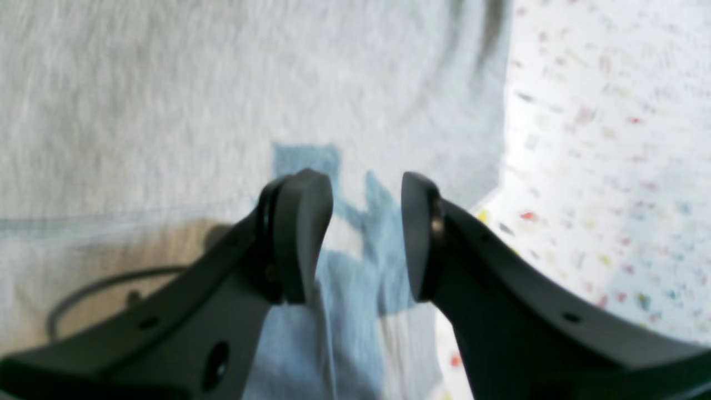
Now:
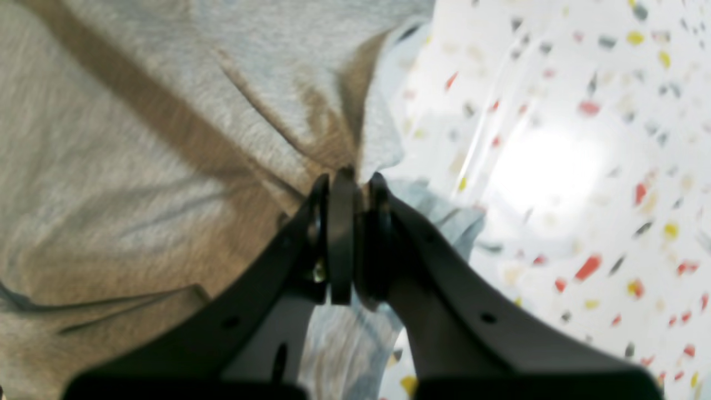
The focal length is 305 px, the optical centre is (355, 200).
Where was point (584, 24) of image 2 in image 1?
out of view
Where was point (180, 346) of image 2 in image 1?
on the gripper
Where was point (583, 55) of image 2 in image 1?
out of view
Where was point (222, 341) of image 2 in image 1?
on the gripper
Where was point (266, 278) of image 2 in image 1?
on the gripper
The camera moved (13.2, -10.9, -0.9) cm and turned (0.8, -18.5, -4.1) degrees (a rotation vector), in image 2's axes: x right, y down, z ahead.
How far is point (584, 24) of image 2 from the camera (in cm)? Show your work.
In image 1: out of view, so can't triangulate
Depth by eye: about 20.1 cm
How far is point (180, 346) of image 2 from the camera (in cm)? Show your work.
In image 1: it moves with the camera, so can't triangulate
Depth by eye: about 5.1 cm
